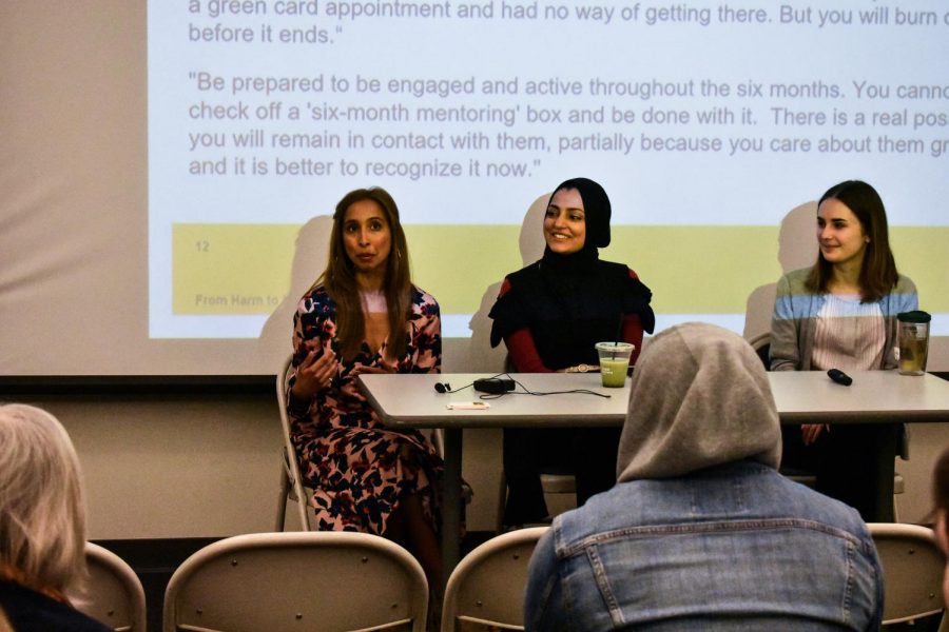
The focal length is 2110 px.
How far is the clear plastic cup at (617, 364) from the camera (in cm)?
567.2
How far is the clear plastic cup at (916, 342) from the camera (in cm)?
610.0
